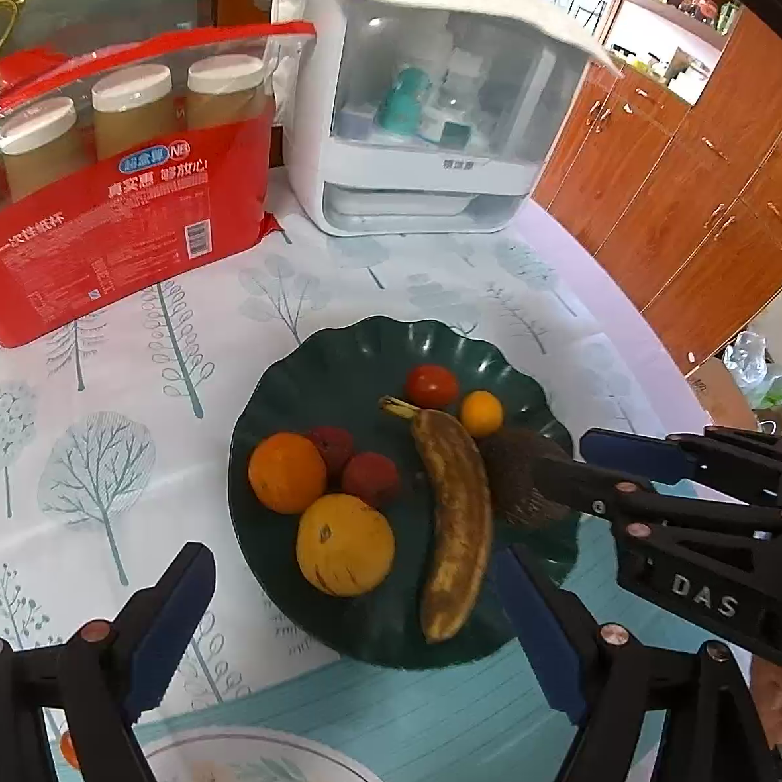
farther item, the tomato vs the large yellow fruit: The tomato
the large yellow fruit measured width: 2.0 in
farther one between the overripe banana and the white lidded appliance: The white lidded appliance
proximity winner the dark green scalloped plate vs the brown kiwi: The brown kiwi
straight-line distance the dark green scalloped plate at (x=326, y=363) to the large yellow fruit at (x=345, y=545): 5.3 in
